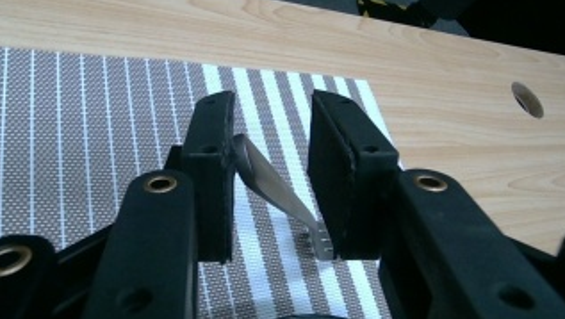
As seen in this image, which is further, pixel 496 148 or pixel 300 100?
pixel 496 148

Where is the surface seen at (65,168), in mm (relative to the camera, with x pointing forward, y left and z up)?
(187, 110, -5)

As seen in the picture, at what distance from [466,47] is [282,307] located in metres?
0.387

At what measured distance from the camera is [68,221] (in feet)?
0.582

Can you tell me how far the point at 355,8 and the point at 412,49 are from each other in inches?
53.93

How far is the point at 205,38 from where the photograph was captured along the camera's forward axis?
0.890 feet

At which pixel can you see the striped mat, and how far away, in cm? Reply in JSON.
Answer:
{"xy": [52, 139], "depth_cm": 18.9}

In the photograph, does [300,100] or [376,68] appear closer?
[300,100]

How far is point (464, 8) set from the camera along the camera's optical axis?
4.910ft

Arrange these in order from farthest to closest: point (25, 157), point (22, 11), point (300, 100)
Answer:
point (300, 100) → point (22, 11) → point (25, 157)

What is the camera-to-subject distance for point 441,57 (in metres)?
0.419

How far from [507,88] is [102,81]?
1.437 ft

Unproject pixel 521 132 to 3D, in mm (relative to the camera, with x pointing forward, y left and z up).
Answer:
(426, -250, 29)

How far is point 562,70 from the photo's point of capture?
1.856 feet

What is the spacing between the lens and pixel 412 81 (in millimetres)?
373

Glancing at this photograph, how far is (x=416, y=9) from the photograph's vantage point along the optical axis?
1566mm

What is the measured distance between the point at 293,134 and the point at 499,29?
1475mm

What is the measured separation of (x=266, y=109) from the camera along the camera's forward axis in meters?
0.268
